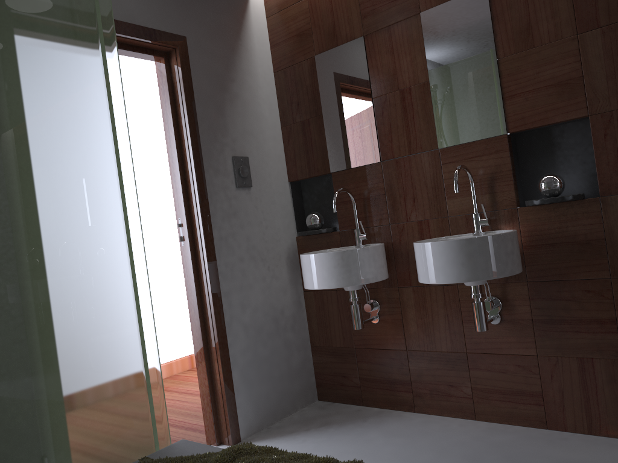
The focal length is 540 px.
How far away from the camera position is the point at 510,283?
2.32 metres

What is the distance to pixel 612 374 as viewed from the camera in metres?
2.10

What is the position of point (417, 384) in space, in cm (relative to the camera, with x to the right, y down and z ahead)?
(54, 76, 266)

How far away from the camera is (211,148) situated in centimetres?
266

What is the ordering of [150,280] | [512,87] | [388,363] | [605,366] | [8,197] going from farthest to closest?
[150,280] → [388,363] → [512,87] → [605,366] → [8,197]

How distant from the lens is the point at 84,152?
4.46 ft

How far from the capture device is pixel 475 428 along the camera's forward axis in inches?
94.2

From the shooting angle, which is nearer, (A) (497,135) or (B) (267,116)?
(A) (497,135)

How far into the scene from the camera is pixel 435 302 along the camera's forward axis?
101 inches

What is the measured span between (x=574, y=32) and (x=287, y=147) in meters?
1.54

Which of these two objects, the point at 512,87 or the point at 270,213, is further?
the point at 270,213

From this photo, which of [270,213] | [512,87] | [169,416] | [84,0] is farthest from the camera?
[169,416]

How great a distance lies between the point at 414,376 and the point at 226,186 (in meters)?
1.34

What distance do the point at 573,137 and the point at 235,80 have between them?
1.66m

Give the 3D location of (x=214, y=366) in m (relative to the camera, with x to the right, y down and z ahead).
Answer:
(-0.46, 0.66, 2.60)

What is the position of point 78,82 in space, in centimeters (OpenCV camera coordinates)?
(-59, -38, 137)

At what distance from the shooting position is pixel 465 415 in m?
2.51

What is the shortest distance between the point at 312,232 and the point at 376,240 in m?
0.36

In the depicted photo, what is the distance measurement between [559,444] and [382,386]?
904 millimetres

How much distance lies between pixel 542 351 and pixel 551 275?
0.33 m

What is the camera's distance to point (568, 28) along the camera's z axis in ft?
6.86

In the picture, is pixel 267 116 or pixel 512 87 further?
pixel 267 116

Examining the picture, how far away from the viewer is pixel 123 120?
1.46m
